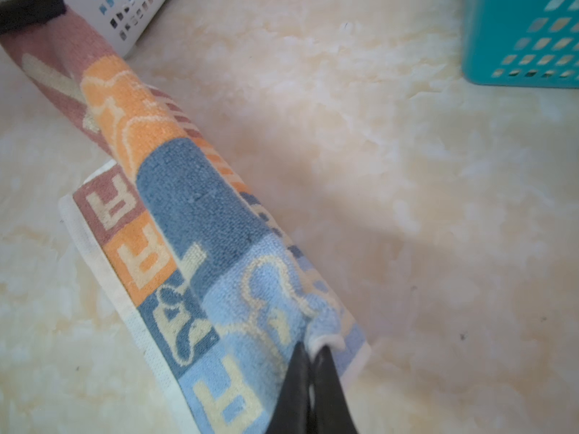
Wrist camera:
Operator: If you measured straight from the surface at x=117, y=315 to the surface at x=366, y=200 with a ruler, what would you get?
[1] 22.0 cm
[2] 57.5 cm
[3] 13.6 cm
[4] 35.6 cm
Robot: [1] 22.0 cm
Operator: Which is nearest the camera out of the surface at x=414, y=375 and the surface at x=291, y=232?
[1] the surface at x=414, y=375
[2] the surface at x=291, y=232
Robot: [1] the surface at x=414, y=375
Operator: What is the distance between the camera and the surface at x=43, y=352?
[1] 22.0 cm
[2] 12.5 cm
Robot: [1] 22.0 cm
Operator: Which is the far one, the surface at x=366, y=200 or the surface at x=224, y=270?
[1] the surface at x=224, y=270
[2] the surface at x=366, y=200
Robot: [2] the surface at x=366, y=200
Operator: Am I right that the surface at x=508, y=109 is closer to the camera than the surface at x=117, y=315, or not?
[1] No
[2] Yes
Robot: [2] Yes
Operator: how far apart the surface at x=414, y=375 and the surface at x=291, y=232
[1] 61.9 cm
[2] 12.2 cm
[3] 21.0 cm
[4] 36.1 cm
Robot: [2] 12.2 cm
